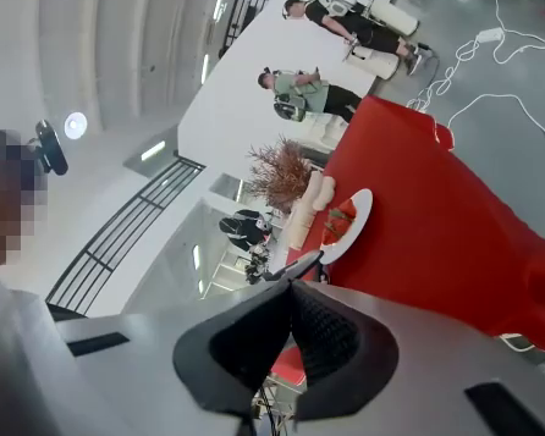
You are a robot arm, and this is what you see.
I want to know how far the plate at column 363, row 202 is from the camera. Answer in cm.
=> 28.0
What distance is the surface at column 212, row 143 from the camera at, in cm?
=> 373.7
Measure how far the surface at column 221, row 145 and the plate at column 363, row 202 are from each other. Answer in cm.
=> 393.7
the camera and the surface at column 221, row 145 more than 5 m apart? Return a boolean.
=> False
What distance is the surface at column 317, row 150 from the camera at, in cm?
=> 307.8
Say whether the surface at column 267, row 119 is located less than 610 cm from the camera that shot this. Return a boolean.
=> True
